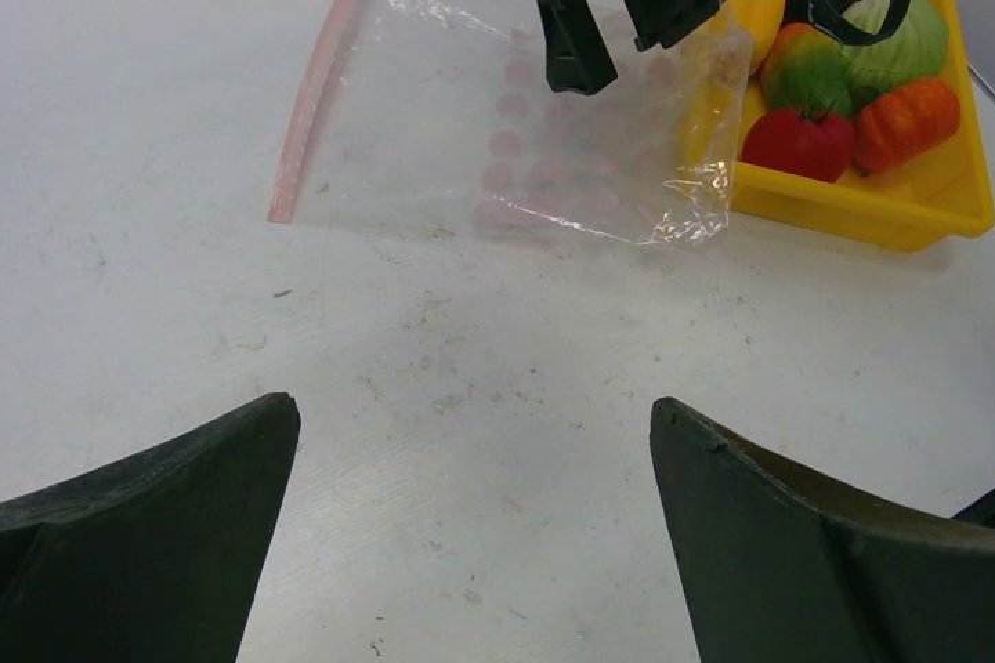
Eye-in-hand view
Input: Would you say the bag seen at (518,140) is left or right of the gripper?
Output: right
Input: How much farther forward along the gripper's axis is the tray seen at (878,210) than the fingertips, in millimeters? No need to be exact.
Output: 277 mm
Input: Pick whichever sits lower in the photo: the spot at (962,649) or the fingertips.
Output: the spot at (962,649)
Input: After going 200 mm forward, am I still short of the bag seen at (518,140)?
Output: yes
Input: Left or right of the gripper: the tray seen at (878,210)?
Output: right
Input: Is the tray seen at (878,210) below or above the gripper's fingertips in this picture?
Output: above
